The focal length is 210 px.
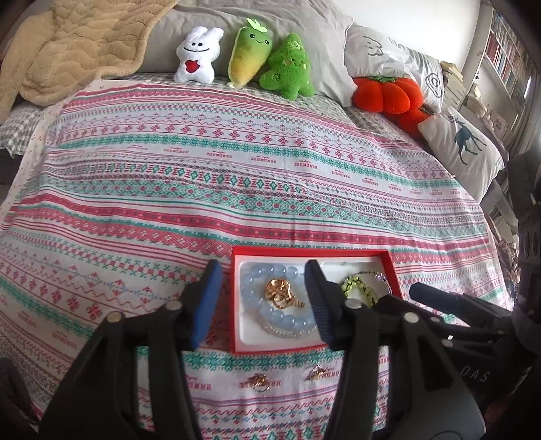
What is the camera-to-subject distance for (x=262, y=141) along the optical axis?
1.150 ft

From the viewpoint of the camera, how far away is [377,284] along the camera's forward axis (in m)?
0.202

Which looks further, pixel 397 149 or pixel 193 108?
pixel 397 149

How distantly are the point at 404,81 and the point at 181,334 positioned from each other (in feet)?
3.272

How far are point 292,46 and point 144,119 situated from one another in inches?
17.38

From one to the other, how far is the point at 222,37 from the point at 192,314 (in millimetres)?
649

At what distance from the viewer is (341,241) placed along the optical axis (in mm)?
269

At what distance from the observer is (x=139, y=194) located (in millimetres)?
234

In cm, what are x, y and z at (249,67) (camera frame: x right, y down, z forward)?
(-3.4, -39.2, 46.1)

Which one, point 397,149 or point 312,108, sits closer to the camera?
point 397,149

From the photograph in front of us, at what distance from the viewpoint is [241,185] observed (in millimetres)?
277

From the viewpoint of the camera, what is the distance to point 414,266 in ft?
0.876

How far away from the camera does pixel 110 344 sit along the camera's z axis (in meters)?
0.048

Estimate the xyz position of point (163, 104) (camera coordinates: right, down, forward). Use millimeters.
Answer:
(-190, -211, 331)

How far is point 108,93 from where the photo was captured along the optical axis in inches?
12.39

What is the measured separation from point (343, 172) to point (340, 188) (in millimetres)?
42
